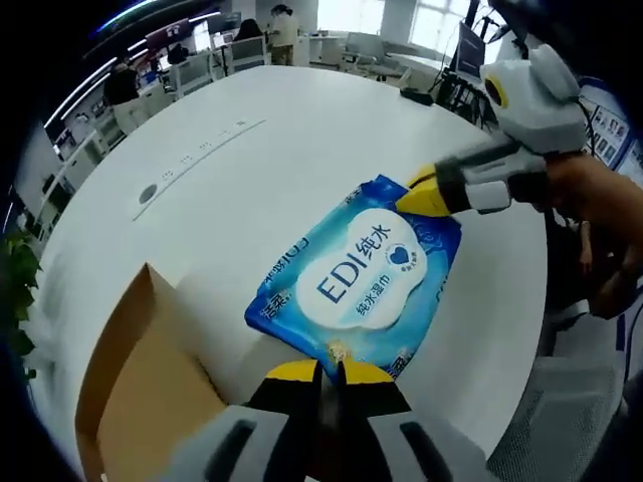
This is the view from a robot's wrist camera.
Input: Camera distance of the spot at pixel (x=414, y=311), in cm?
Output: 13.5
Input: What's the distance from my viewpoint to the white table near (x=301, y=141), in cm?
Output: 28.4
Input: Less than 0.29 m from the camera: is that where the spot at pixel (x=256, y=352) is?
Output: Yes.
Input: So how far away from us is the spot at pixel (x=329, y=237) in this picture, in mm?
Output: 163
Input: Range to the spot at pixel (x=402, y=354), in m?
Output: 0.122
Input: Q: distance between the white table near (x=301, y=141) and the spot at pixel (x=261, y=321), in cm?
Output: 27.1
